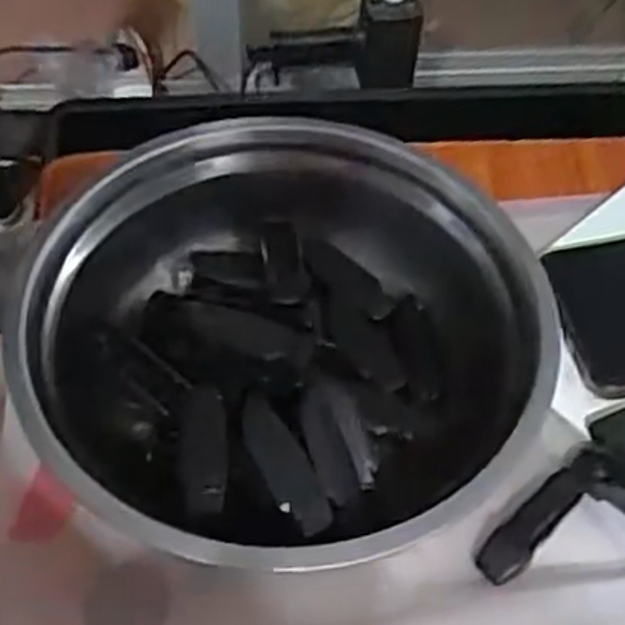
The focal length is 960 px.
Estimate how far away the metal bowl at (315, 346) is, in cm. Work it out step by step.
Endpoints: (3, 346), (562, 346)
Real span ~ 22.6 cm
Apparent span = 562 - 3 = 559 px
Depth = focal length * real span / apparent span = 960 * 22.6 / 559 = 38.8 cm
